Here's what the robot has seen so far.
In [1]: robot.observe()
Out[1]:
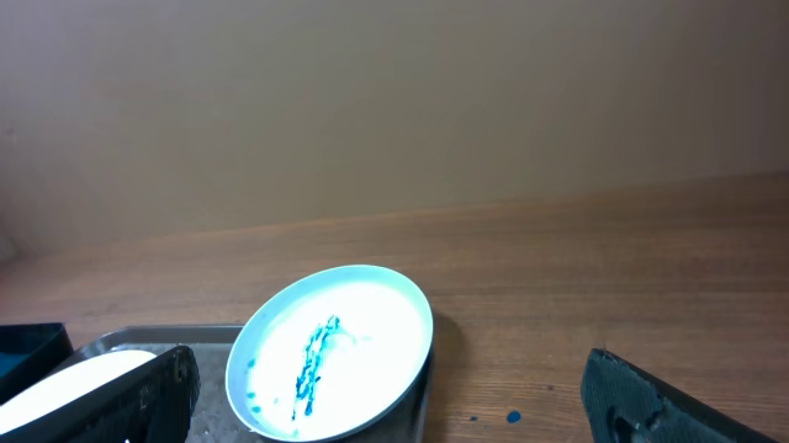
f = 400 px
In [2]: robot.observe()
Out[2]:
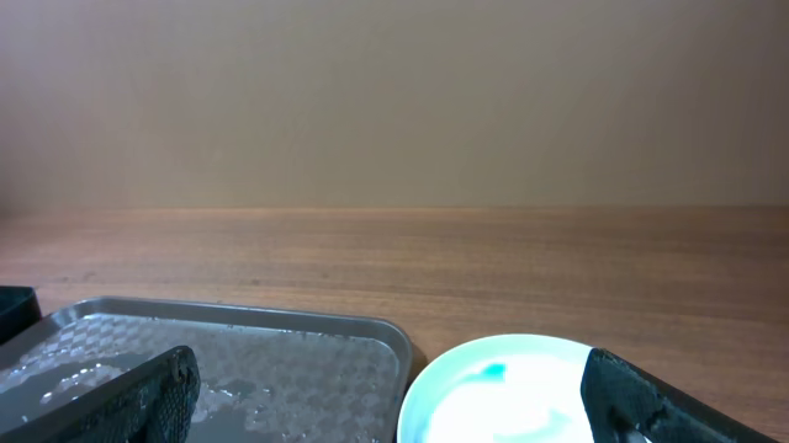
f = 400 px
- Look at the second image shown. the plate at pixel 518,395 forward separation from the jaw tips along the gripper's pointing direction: 144 mm.
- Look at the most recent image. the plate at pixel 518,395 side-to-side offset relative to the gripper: Right: 94 mm.
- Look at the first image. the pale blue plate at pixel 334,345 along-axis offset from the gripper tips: 213 mm.
